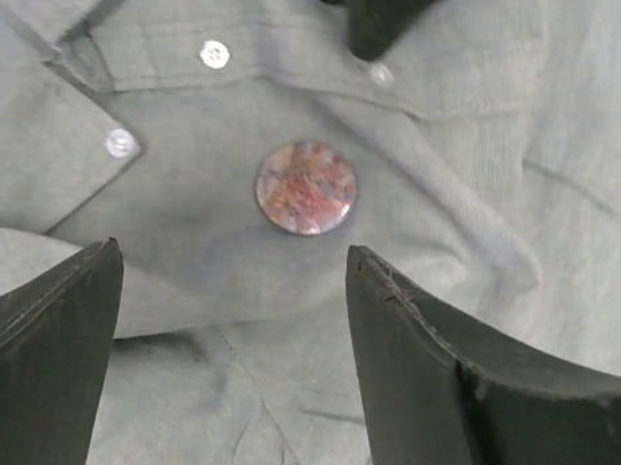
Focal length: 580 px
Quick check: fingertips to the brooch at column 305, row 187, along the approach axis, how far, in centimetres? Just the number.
7.5
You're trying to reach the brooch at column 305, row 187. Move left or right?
right
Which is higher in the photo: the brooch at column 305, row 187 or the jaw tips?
the brooch at column 305, row 187
